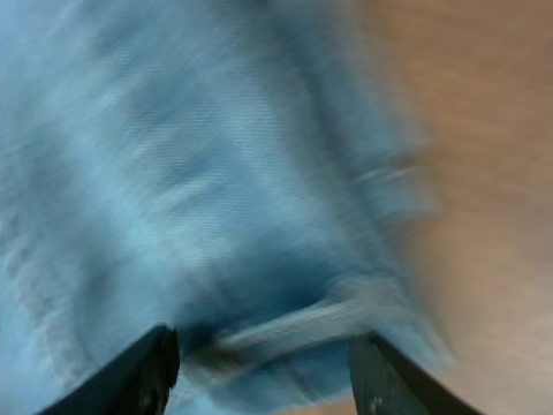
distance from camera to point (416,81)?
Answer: 12.8cm
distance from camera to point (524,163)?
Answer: 12.3cm
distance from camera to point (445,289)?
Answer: 12.9cm
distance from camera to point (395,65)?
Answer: 12.7cm
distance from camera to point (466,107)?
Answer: 12.6cm
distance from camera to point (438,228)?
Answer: 12.8cm
